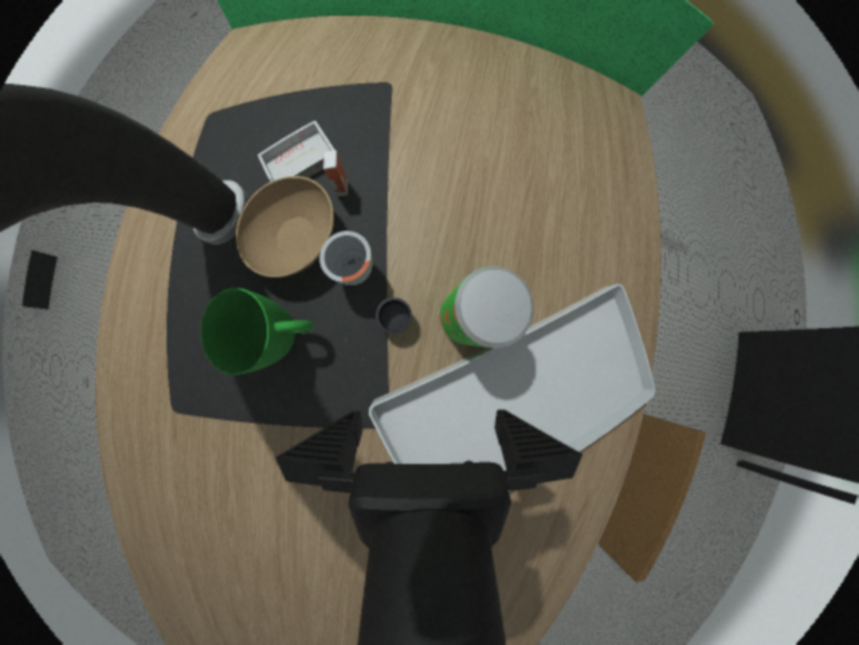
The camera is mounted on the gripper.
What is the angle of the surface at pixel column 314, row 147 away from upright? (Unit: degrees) around 90 deg
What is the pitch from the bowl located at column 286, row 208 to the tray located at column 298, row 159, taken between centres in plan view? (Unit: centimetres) around 11.4 centimetres
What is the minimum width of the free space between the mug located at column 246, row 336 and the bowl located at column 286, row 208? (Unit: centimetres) around 2.2 centimetres
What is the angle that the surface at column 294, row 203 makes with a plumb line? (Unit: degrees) around 49 deg
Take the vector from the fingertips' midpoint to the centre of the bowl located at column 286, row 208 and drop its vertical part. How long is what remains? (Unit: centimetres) around 23.3 centimetres
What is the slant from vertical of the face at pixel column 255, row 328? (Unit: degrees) around 90 deg
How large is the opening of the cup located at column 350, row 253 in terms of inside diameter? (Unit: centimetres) around 4.3 centimetres
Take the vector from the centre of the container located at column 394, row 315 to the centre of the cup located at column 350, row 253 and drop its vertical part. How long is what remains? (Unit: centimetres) around 7.3 centimetres
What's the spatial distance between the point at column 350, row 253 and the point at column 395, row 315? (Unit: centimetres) around 8.7 centimetres
